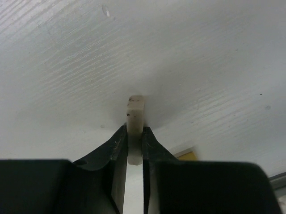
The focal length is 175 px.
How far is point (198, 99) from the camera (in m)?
0.138
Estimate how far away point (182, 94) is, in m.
0.135
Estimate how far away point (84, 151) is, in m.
0.157
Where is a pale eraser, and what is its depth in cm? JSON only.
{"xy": [136, 109], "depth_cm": 11.9}
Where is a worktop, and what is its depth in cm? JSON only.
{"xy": [205, 62], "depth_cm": 12.4}
